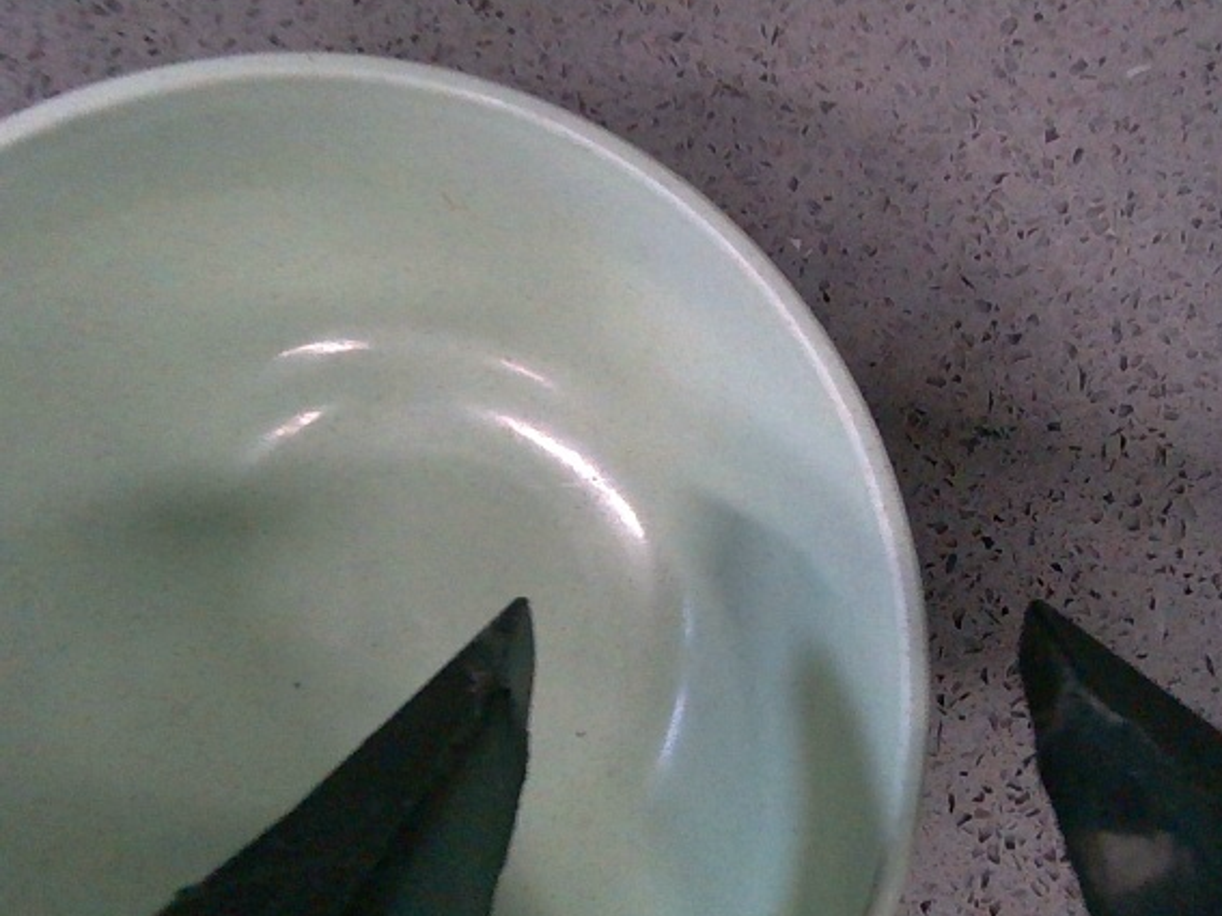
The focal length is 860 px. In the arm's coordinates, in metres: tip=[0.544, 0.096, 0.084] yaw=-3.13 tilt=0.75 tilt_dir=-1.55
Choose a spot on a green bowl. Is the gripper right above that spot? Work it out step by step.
Green bowl: at (380, 354)
Going straight down, the gripper lands at: (744, 621)
Gap right in the image ≈ -0.056 m
Gap up in the image ≈ 0.039 m
Image right, in the arm's axes = (cos(yaw), sin(yaw)) = (cos(-3.13), sin(-3.13)) = (-1.000, -0.012)
Image up, in the arm's axes = (-sin(yaw), cos(yaw)) = (0.012, -1.000)
Move = gap right × image right + gap up × image up = -0.056 × (-1.000, -0.012) + 0.039 × (0.012, -1.000) = (0.056, -0.038) m
New position = tip + move = (0.544, 0.096) + (0.056, -0.038) = (0.600, 0.058) m
Length of the move = √(0.056² + (-0.038)²) = 0.068 m
Lined up (within 0.02 m)? 0.068 ≥ 0.02, so no
